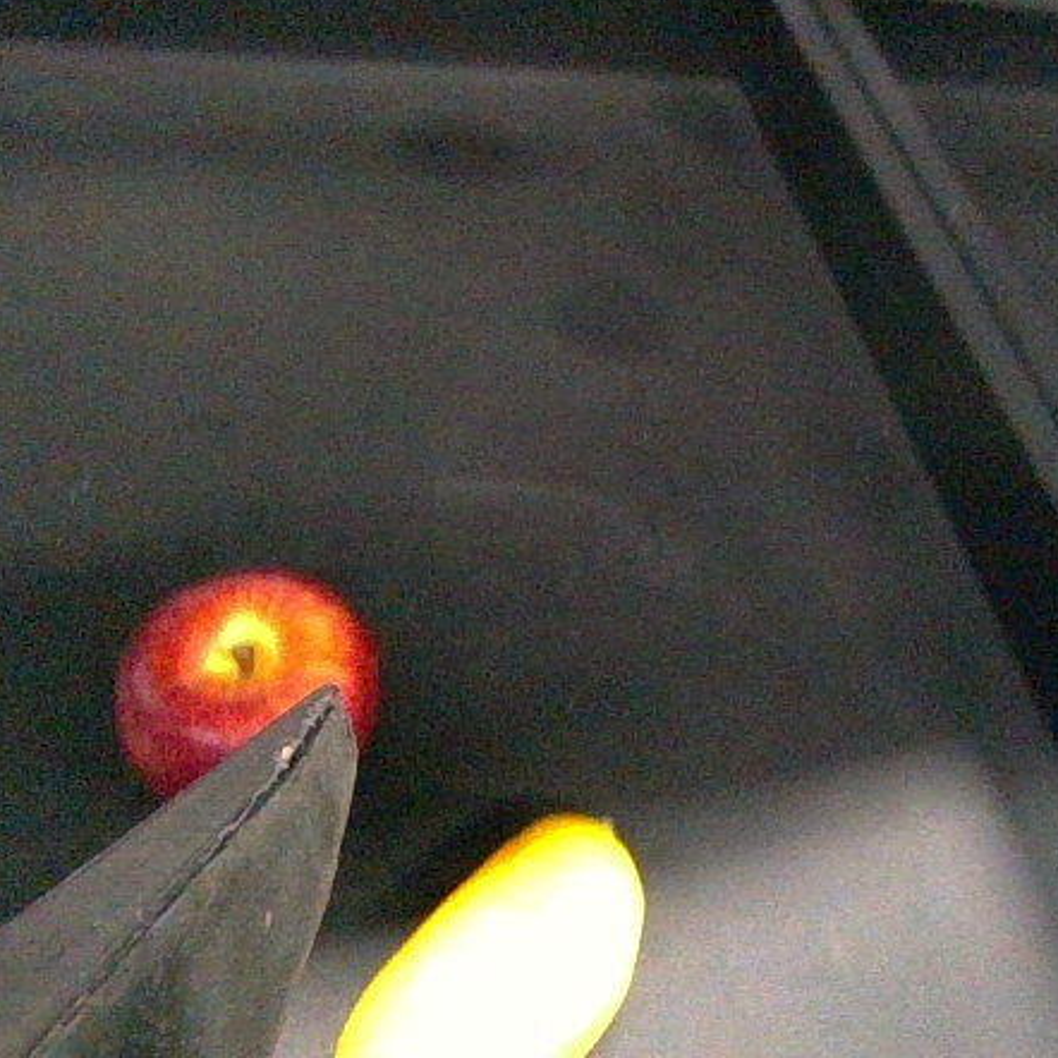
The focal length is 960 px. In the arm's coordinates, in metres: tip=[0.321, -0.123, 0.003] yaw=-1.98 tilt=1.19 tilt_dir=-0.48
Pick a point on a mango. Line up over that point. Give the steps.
Mango: at (501, 951)
Spot straight below the gripper: (529, 1027)
Offset right in the image ~ -0.010 m
Offset up in the image ~ 0.018 m
Image right, in the arm's axes = (cos(yaw), sin(yaw)) = (cos(-1.98), sin(-1.98)) = (-0.398, -0.917)
Image up, in the arm's axes = (-sin(yaw), cos(yaw)) = (0.917, -0.398)
Move = offset right * image right + offset up * image up = -0.010 * (-0.398, -0.917) + 0.018 * (0.917, -0.398) = (0.020, 0.002) m
Goal = tip + move = (0.321, -0.123) + (0.020, 0.002) = (0.341, -0.121) m
Distance to move = sqrt(0.020**2 + 0.002**2) = 0.02010 m
Lined up before moving (within 0.02 m)? 0.02010 >= 0.02, so no
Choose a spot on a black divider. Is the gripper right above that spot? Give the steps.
Black divider: at (958, 439)
Spot straight below the gripper: (529, 1027)
Offset right in the image ~ 0.186 m
Offset up in the image ~ 0.260 m
Image right, in the arm's axes = (cos(yaw), sin(yaw)) = (cos(-1.98), sin(-1.98)) = (-0.398, -0.917)
Image up, in the arm's axes = (-sin(yaw), cos(yaw)) = (0.917, -0.398)
Move = offset right * image right + offset up * image up = 0.186 * (-0.398, -0.917) + 0.260 * (0.917, -0.398) = (0.164, -0.274) m
Goal = tip + move = (0.321, -0.123) + (0.164, -0.274) = (0.485, -0.397) m
Distance to move = sqrt(0.164**2 + (-0.274)**2) = 0.319 m
Lined up (within 0.02 m)? 0.319 >= 0.02, so no
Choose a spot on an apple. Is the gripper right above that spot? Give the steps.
Apple: at (245, 671)
Spot straight below the gripper: (529, 1027)
Offset right in the image ~ -0.093 m
Offset up in the image ~ 0.085 m
Image right, in the arm's axes = (cos(yaw), sin(yaw)) = (cos(-1.98), sin(-1.98)) = (-0.398, -0.917)
Image up, in the arm's axes = (-sin(yaw), cos(yaw)) = (0.917, -0.398)
Move = offset right * image right + offset up * image up = -0.093 * (-0.398, -0.917) + 0.085 * (0.917, -0.398) = (0.115, 0.051) m
Goal = tip + move = (0.321, -0.123) + (0.115, 0.051) = (0.436, -0.072) m
Distance to move = sqrt(0.115**2 + 0.051**2) = 0.126 m
Lined up (within 0.02 m)? 0.126 >= 0.02, so no
